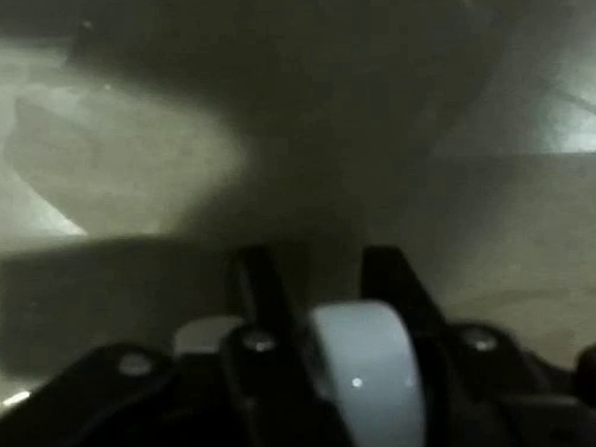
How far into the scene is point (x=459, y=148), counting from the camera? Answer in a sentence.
The camera is separated from point (x=459, y=148) by 17.9 centimetres.

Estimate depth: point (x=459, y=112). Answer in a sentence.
Point (x=459, y=112) appears at a camera distance of 17.7 centimetres.

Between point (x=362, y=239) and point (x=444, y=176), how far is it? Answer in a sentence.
The distance of point (x=444, y=176) from point (x=362, y=239) is about 2.0 centimetres.

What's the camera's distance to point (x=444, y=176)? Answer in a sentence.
Judging by eye, point (x=444, y=176) is 18.1 centimetres from the camera.

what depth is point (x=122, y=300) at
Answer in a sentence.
The z-distance from the camera to point (x=122, y=300) is 17.7 centimetres.

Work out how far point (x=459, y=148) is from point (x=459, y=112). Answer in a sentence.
In the real scene, point (x=459, y=148) and point (x=459, y=112) are separated by 0.7 centimetres, point to point.

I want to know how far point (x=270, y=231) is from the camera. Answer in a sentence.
The camera is separated from point (x=270, y=231) by 17.8 centimetres.

